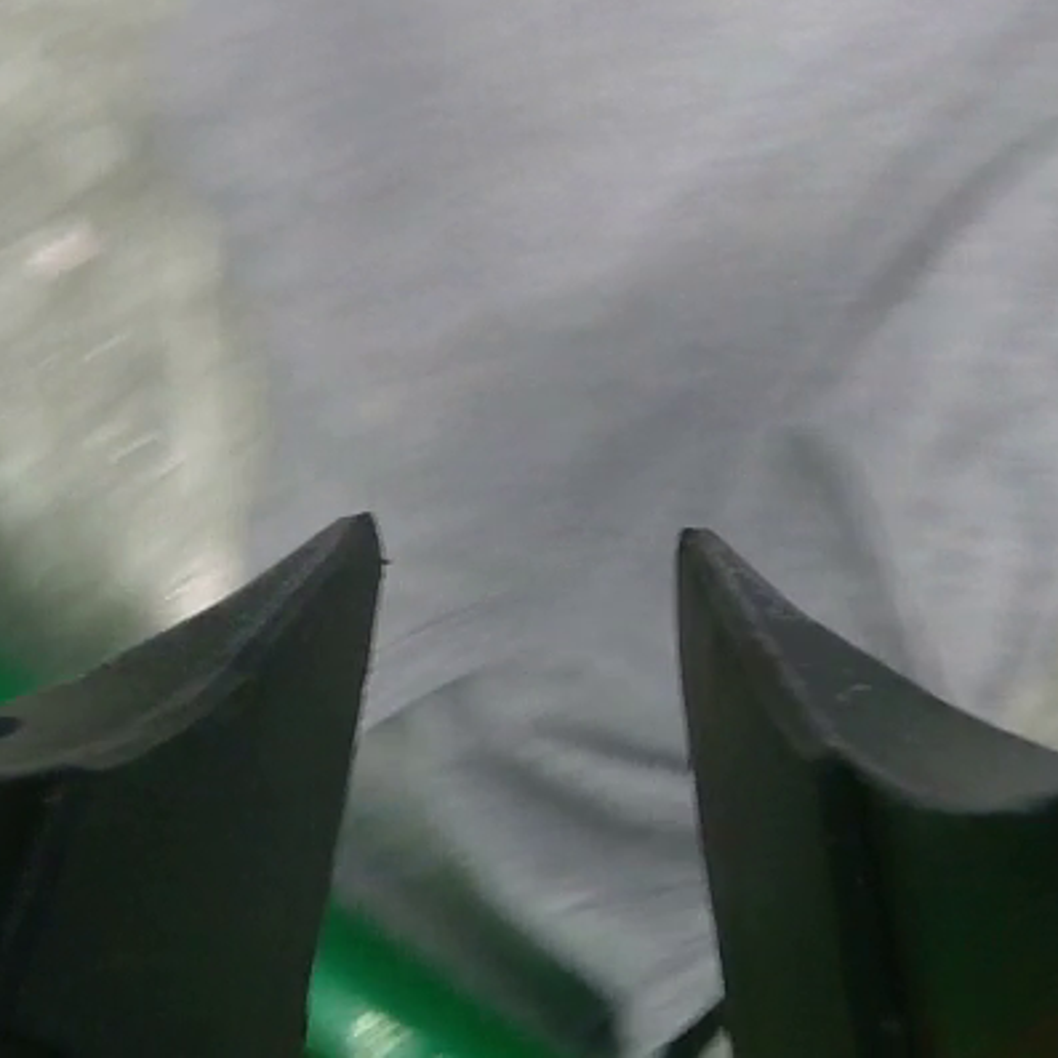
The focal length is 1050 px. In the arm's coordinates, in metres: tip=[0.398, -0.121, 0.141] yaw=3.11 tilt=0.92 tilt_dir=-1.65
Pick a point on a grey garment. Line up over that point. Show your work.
Grey garment: at (758, 163)
Going straight down, the gripper lands at: (515, 510)
Gap right in the image ~ 0.062 m
Gap up in the image ~ 0.093 m
Image right, in the arm's axes = (cos(yaw), sin(yaw)) = (cos(3.11), sin(3.11)) = (-1.000, 0.032)
Image up, in the arm's axes = (-sin(yaw), cos(yaw)) = (-0.032, -1.000)
Move = gap right * image right + gap up * image up = 0.062 * (-1.000, 0.032) + 0.093 * (-0.032, -1.000) = (-0.065, -0.091) m
Goal = tip + move = (0.398, -0.121) + (-0.065, -0.091) = (0.333, -0.212) m
Length of the move = sqrt((-0.065)**2 + (-0.091)**2) = 0.112 m
Lined up to begin with (within 0.02 m)? 0.112 >= 0.02, so no
